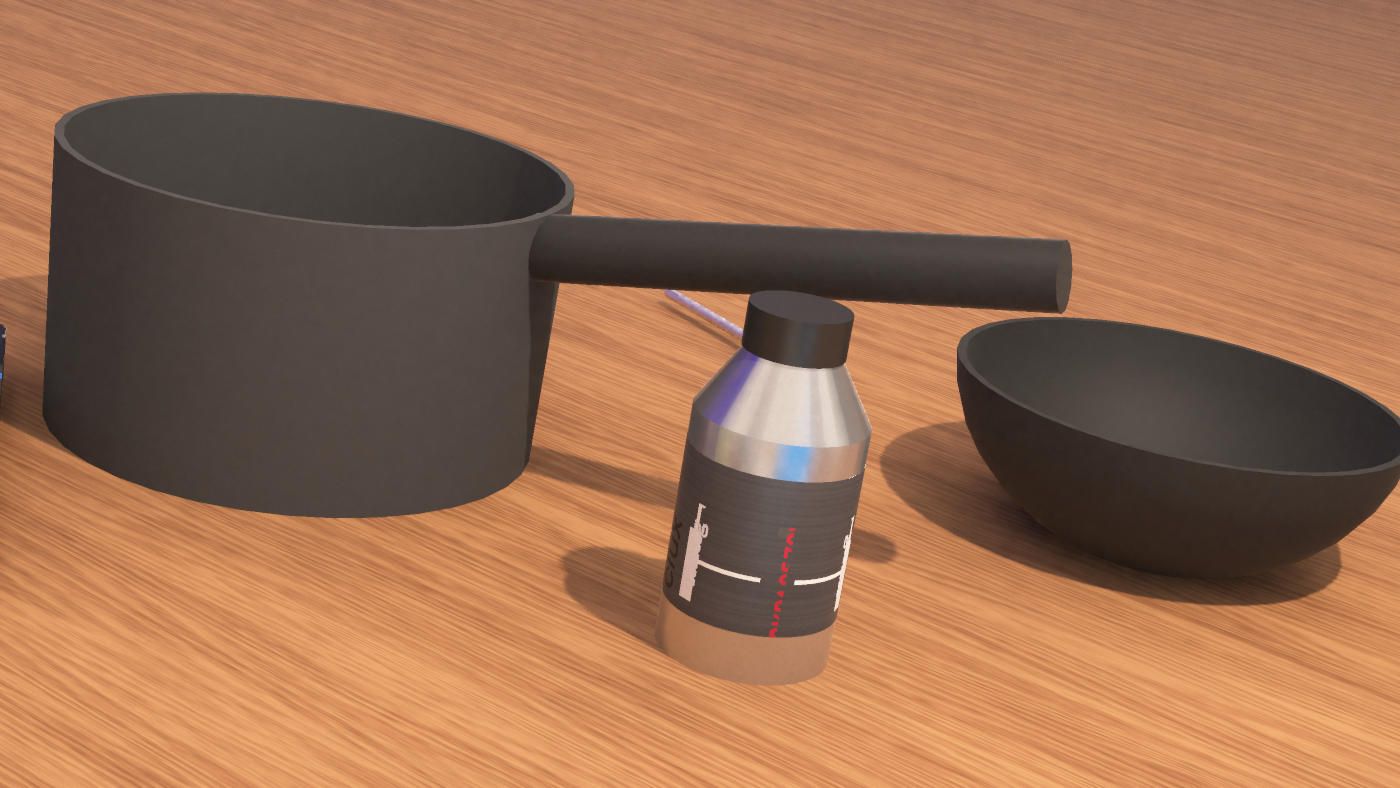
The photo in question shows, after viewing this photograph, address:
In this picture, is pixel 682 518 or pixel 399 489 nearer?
pixel 682 518

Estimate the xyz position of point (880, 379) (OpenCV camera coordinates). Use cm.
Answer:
(7.4, -0.6, 95.6)

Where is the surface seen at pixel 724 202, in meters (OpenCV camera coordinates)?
(0.013, -0.099, 1.208)

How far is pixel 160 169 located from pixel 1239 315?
1.851ft

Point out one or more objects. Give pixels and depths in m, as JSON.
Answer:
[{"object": "pot", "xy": [376, 316], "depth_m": 0.706}, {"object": "bottle", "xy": [767, 499], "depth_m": 0.642}]

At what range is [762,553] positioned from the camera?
64.7cm

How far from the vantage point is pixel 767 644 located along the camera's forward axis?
656 millimetres

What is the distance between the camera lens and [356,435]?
71.9 cm

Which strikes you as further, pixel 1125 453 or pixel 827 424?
pixel 1125 453

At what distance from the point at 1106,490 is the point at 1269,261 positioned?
0.57 m

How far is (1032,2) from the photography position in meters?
2.15

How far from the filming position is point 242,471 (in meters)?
0.72

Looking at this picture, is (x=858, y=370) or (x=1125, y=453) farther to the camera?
(x=858, y=370)

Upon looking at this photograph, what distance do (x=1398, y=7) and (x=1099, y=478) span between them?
6.587 ft

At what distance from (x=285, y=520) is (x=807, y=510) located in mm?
174

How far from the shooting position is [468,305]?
723 mm

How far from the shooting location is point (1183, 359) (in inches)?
34.68

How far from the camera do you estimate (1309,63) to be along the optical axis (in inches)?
80.72
